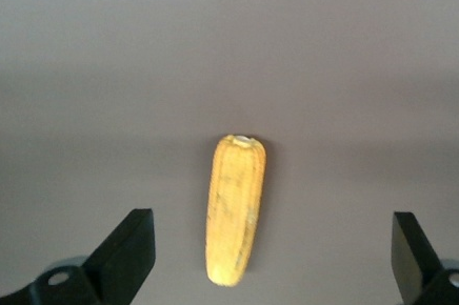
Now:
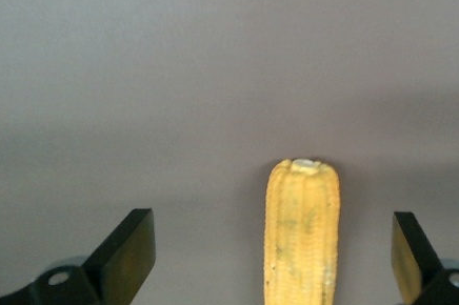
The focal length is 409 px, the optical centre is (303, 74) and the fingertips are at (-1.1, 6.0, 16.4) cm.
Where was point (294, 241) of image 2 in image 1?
[229, 191]
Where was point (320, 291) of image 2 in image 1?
[244, 226]
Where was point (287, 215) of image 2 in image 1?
[226, 173]
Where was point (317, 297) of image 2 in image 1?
[241, 230]
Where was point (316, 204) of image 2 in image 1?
[246, 168]
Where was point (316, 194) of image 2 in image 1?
[246, 161]
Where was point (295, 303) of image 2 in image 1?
[226, 232]
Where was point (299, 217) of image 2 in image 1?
[233, 175]
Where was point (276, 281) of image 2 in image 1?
[215, 217]
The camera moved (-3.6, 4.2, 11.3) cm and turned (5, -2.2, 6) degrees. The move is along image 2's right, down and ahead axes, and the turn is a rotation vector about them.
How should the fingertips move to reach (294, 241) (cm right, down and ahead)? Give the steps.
Match in image 1: (229, 191)
Lens distortion: small
With the camera's turn undone = (229, 191) rotated by (-5, 2.2, -6) degrees = (258, 236)
Shift in x = 258 - 294 = -36 px
Pixels from centre = 258 - 303 = -45 px
Depth = (focal length * move right - pixels from centre * move ahead) / shift = (409 * (-3.6) - (-45) * 11.3) / (-36) = (-1472.4 - (-508.5)) / (-36) = -963.9 / (-36) = 26.8 cm
Right of the camera = (x - centre x) * depth / focal length = (294 - 303) * 26.8 / 409 = -0.6 cm
Down from the camera = (y - centre y) * depth / focal length = (241 - 74) * 26.8 / 409 = 10.9 cm
Offset = (right, down, depth) - fingertips = (-0.6, 10.9, 26.8) - (-1.1, 6.0, 16.4) = (0.5, 4.9, 10.4) cm
Between the fingers? no
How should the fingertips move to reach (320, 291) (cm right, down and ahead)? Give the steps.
Match in image 1: (244, 226)
Lens distortion: small
With the camera's turn undone = (244, 226) rotated by (-5, 2.2, -6) degrees = (277, 272)
Shift in x = 277 - 320 = -43 px
Pixels from centre = 277 - 303 = -26 px
Depth = (focal length * move right - pixels from centre * move ahead) / shift = (409 * (-3.6) - (-26) * 11.3) / (-43) = (-1472.4 - (-293.8)) / (-43) = -1178.6 / (-43) = 27.4 cm
Right of the camera ~ 1.1 cm
Down from the camera ~ 14.7 cm
Offset = (right, down, depth) - fingertips = (1.1, 14.7, 27.4) - (-1.1, 6.0, 16.4) = (2.2, 8.7, 11.0) cm
Between the fingers? no
